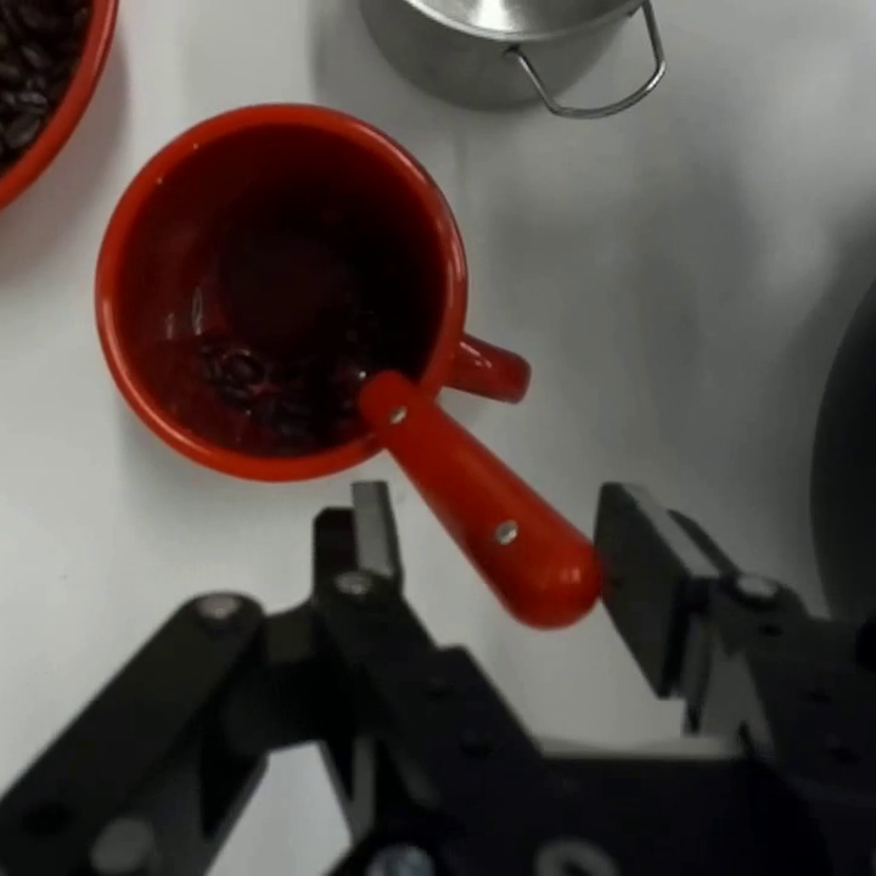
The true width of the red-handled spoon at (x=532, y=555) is 16mm.
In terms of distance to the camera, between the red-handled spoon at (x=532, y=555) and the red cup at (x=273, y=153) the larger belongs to the red cup.
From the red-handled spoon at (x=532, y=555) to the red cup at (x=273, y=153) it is 140mm.
